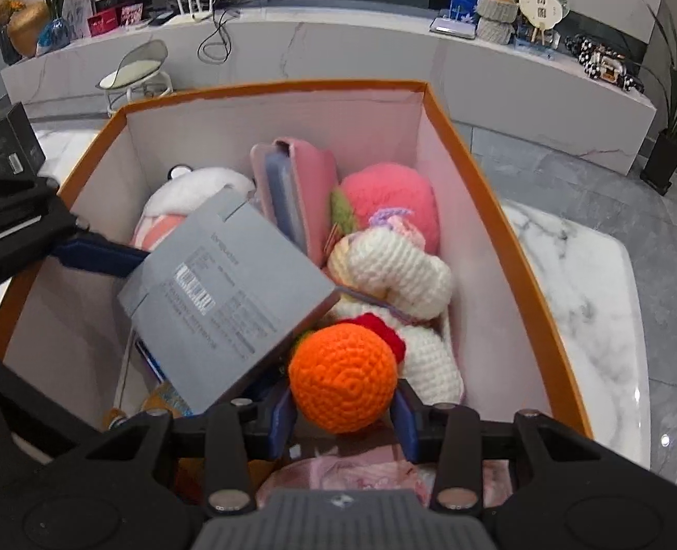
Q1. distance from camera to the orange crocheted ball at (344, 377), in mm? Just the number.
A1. 123

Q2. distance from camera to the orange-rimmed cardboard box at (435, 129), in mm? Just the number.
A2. 228

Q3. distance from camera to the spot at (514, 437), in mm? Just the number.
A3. 82

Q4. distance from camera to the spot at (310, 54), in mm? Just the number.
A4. 1231

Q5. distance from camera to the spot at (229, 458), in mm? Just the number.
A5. 69

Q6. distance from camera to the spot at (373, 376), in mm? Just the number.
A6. 125

